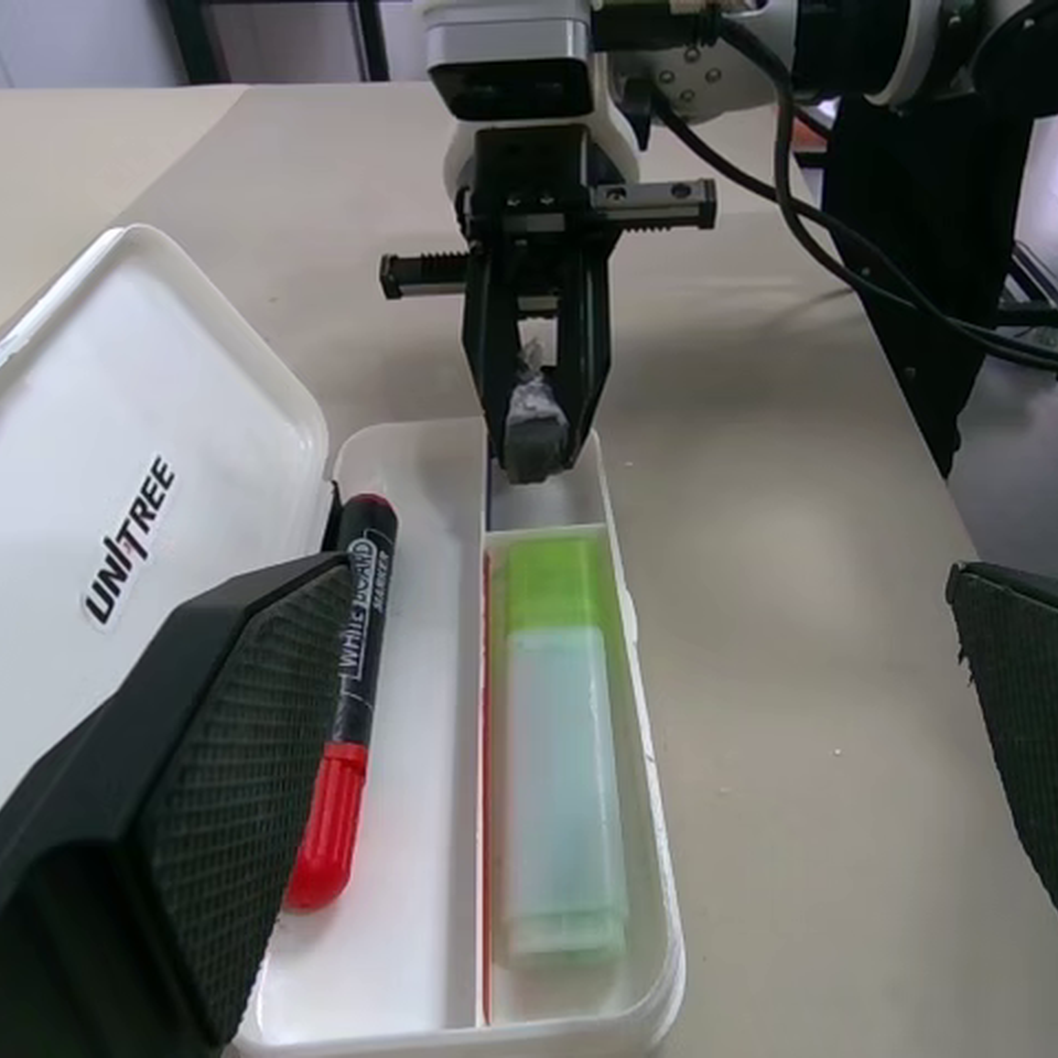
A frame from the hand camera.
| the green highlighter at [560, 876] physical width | 2.6 centimetres |
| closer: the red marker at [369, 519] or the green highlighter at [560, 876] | the green highlighter |
